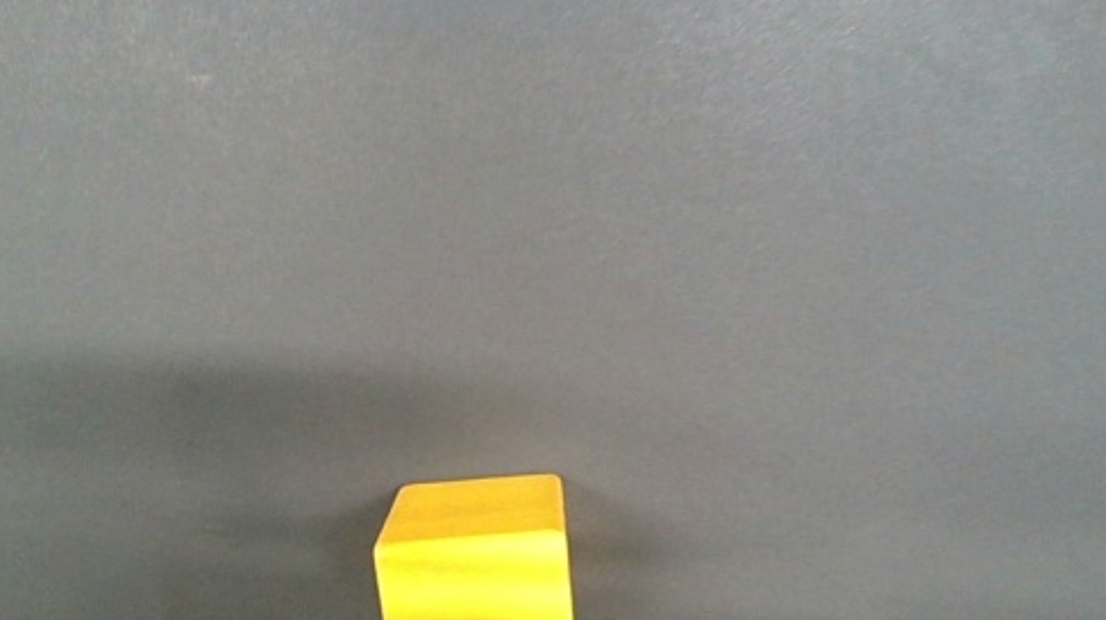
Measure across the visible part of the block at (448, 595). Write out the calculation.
Actual size ≈ 5.0 cm
Edge pixels: (380, 601), (573, 586)
Apparent size = sqrt((573 - 380)^2 + (601 - 586)^2) = 194 px
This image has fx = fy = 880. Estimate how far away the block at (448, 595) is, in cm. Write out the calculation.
Depth = focal length * actual size / apparent size = 880 * 5.0 / 194 = 22.7 cm
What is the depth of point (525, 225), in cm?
25.4
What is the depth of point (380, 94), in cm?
24.6
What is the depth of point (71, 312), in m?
0.263
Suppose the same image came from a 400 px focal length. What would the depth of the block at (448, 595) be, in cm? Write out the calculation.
Depth = focal length * actual size / apparent size = 400 * 5.0 / 194 = 10.3 cm
